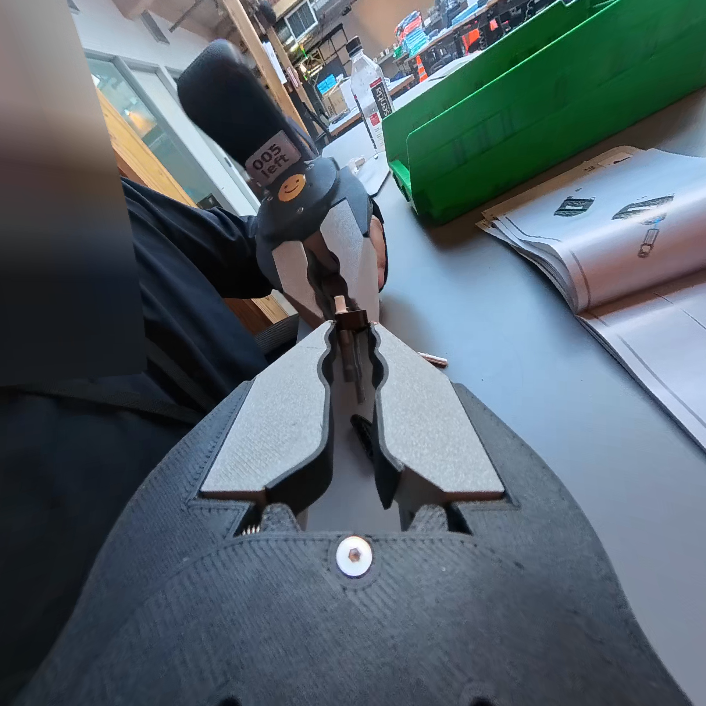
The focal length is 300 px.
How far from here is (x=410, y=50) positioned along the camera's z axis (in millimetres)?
4531

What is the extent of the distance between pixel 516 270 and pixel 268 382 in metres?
0.23

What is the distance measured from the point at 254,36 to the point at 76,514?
5364 millimetres

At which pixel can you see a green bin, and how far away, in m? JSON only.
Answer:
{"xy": [535, 114], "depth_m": 0.276}

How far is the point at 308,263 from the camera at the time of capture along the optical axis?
0.20 metres

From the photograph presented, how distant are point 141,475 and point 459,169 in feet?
1.36

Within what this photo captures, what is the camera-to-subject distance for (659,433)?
0.13 meters

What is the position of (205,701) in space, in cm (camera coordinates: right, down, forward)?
(-1.8, 4.3, 3.6)

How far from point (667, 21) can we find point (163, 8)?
6.52 m

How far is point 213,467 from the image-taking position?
6.8 cm

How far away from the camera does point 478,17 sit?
10.768ft

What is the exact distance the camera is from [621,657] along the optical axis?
4.3 centimetres

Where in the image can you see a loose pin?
[433, 359]

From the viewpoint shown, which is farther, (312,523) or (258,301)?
(258,301)

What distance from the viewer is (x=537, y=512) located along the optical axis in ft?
0.20

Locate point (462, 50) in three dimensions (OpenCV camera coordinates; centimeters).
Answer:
(146.9, -407.4, 399.0)

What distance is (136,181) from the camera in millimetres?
747

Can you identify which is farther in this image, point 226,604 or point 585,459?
point 585,459

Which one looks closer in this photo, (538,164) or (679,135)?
(679,135)

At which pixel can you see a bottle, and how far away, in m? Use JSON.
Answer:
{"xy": [370, 95], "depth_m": 0.627}
